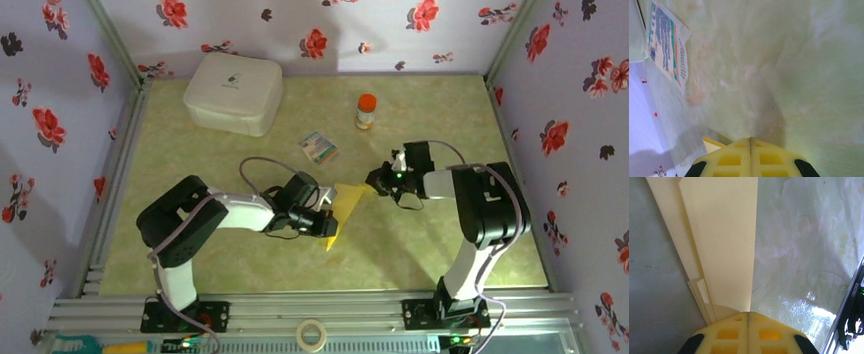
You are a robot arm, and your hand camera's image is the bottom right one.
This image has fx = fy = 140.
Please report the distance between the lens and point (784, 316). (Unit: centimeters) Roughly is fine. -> It's roughly 13 centimeters from the lens.
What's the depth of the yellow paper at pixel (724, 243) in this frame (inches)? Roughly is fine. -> I'd say 3 inches.
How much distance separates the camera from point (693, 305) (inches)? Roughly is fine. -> Point (693, 305) sits about 3 inches away.
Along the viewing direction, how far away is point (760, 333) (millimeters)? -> Its depth is about 71 millimeters.
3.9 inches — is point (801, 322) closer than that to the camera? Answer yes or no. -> no
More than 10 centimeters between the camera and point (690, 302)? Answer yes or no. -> no
